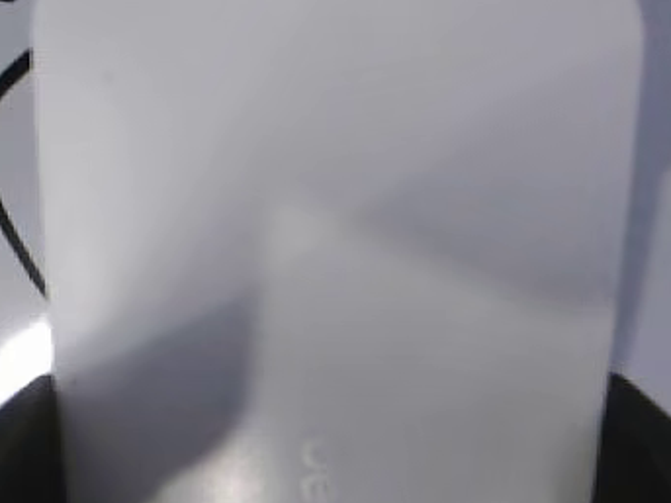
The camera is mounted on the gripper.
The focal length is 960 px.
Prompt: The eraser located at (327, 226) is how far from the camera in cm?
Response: Somewhere near 9.9 cm.

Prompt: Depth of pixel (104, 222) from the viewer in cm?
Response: Looks like 9.9 cm.

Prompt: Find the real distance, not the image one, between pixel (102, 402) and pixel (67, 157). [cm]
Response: roughly 2.8 cm

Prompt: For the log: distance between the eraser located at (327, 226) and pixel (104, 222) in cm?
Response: Around 2.3 cm, point to point.

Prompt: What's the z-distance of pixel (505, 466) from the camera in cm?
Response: Estimated at 10.8 cm.

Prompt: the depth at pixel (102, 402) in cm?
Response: 10.6 cm from the camera.

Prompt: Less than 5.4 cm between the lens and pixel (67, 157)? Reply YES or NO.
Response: NO

